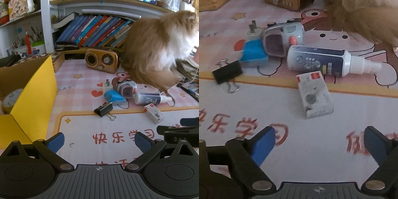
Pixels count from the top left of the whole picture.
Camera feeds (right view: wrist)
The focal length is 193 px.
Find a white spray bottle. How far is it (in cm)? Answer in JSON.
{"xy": [323, 59], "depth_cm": 22.4}
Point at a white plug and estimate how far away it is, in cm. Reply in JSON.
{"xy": [253, 31], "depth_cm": 27.6}
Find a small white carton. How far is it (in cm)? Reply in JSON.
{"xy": [315, 97], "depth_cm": 20.4}
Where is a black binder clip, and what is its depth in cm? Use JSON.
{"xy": [227, 72], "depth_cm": 24.0}
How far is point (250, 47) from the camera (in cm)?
25.4
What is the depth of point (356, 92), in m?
0.226
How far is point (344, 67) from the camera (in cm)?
22.1
